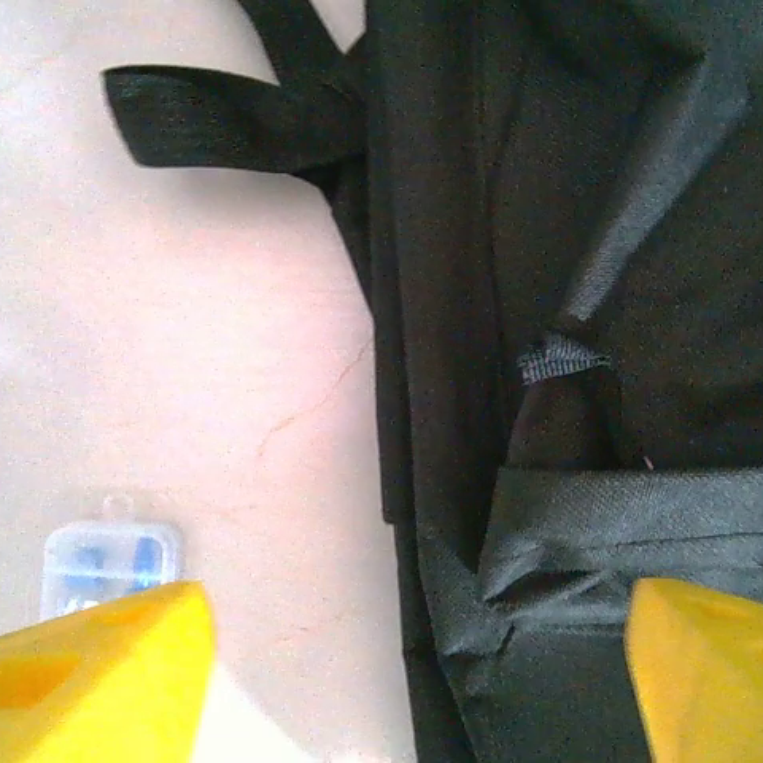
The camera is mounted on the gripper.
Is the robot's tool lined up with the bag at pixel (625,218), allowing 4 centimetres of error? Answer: No
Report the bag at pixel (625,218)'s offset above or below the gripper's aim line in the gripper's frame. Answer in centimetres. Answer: 4.3 up
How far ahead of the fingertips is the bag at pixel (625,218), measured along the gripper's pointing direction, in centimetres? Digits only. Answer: 7.7
